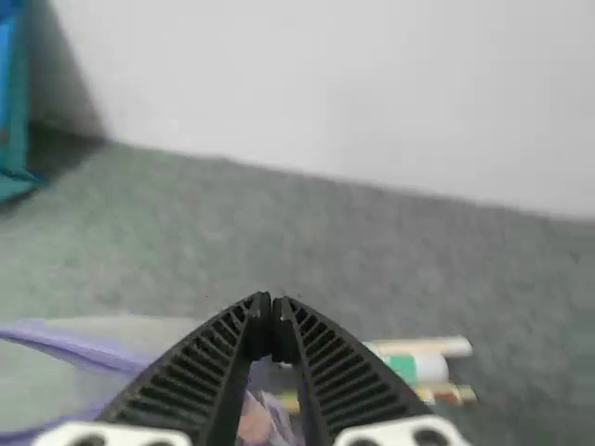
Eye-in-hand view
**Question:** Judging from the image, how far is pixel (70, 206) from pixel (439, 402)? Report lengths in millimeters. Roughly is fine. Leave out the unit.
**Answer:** 428

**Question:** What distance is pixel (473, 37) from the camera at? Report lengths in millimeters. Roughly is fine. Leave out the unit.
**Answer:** 340

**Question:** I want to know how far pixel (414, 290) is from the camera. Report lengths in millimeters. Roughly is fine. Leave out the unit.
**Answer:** 366

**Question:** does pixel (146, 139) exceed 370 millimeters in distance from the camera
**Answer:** Yes.

